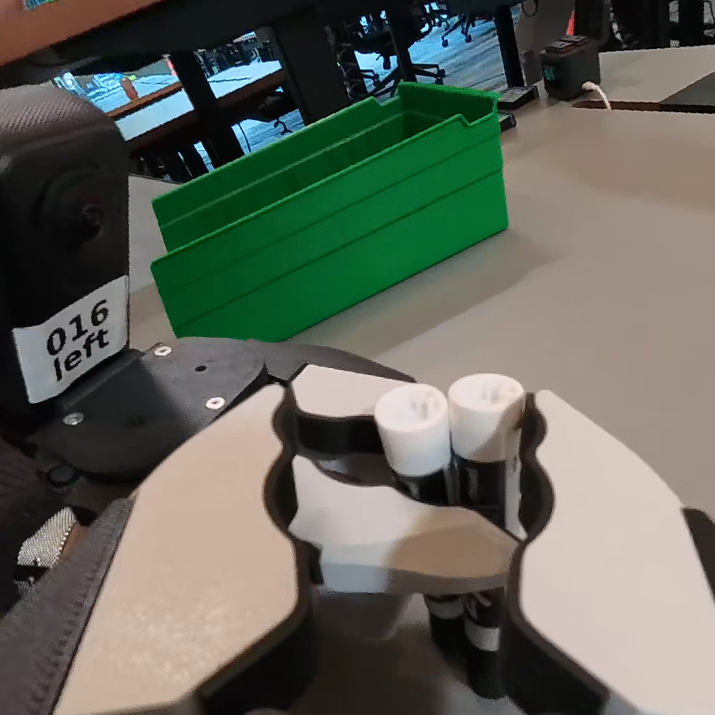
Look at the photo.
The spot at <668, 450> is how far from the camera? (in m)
0.239 metres
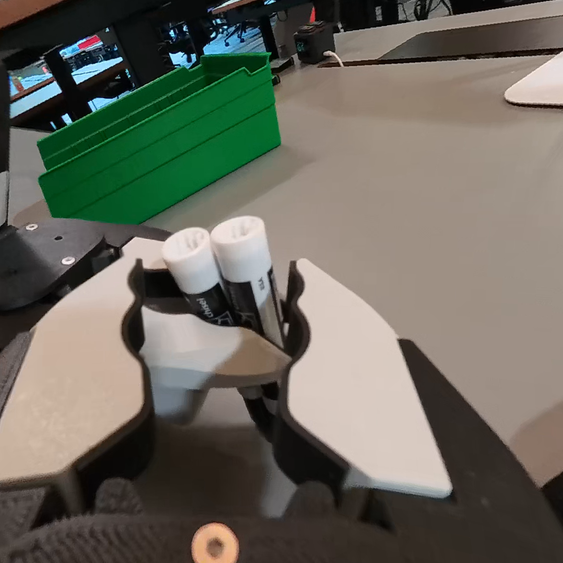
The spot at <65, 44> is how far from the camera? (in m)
0.622 metres
